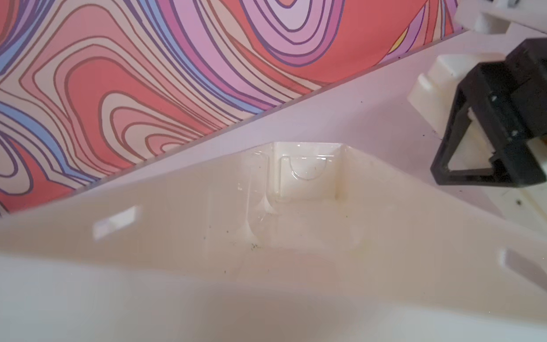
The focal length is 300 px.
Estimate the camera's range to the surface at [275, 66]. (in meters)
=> Somewhere near 0.496 m.
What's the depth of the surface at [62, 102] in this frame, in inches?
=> 16.8 in, roughly.
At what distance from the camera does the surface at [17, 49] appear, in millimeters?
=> Looks like 378 mm.
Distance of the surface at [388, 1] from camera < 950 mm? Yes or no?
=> yes
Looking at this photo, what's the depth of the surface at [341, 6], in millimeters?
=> Estimated at 474 mm.
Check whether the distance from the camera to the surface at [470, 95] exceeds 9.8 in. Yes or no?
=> no
